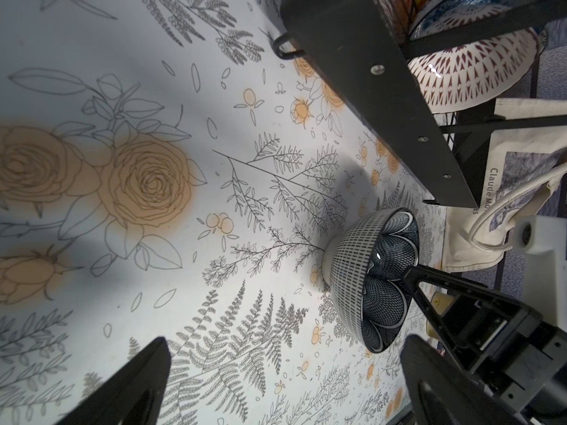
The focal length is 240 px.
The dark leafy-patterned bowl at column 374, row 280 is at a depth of 10 inches.
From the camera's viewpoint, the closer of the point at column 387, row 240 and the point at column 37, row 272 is the point at column 37, row 272.
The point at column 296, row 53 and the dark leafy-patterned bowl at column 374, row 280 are 8 inches apart.
